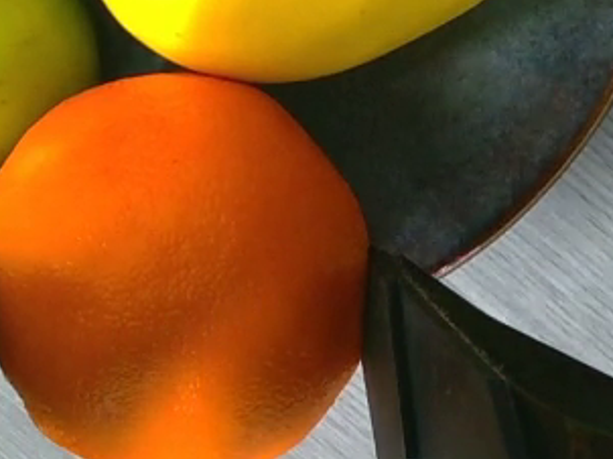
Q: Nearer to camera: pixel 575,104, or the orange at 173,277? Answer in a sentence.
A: The orange at 173,277 is closer to the camera.
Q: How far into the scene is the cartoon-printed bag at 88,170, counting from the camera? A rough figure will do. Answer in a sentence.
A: This photo doesn't show any cartoon-printed bag.
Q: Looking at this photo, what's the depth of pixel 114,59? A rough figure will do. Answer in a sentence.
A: I'd say 0.18 m.
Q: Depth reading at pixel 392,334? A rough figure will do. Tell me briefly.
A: Roughly 0.14 m from the viewpoint.
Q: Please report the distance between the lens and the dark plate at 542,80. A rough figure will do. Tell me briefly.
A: Close to 0.15 m.
